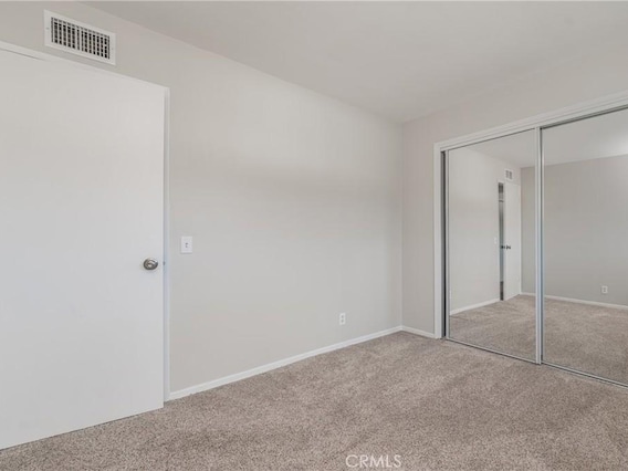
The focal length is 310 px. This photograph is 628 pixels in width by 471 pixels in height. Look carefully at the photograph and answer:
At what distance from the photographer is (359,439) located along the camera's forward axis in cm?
174

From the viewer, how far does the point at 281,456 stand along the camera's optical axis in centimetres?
161

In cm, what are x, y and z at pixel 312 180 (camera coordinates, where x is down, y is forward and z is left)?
(-53, 300, 1)

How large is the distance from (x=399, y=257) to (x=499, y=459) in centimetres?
244

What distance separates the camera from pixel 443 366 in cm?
273

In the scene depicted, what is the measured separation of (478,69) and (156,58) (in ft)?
8.29

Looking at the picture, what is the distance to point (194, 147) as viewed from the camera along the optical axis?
2.30m

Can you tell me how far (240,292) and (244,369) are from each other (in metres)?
0.64

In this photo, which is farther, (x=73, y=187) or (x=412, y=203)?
(x=412, y=203)

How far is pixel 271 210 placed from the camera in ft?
8.90

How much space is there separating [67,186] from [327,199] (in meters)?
2.05

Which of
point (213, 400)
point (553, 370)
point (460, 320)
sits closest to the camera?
point (213, 400)

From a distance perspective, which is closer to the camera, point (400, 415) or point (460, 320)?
point (400, 415)

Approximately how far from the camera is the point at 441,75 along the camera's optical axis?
2.73 m

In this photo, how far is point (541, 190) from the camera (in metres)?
2.78

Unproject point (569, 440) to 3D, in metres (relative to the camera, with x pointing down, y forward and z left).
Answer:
(1.13, 1.70, -1.41)

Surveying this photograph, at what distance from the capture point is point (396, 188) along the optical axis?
3.81 m

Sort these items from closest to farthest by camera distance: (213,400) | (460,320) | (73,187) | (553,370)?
(73,187) < (213,400) < (553,370) < (460,320)

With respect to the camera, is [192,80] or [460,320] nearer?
[192,80]

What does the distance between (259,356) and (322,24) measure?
2556 mm

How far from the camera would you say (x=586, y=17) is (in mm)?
1988

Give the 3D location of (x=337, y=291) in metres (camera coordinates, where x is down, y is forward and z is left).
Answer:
(0.58, 3.22, -0.25)

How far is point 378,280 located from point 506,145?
1904 millimetres
